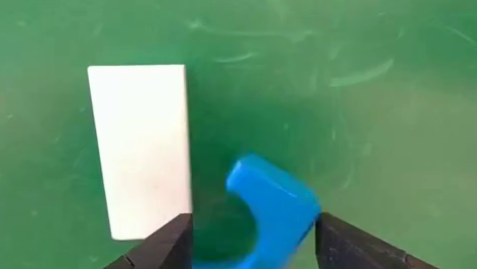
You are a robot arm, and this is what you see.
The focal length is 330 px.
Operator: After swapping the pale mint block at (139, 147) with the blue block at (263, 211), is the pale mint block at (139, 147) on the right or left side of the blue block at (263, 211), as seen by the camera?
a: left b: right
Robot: b
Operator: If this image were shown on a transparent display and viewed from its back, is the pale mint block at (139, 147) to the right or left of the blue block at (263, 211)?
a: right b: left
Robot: a
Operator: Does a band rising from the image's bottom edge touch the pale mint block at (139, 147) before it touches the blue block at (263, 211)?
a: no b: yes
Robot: a
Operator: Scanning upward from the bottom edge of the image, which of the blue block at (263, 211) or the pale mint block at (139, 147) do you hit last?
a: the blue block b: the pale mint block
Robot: b
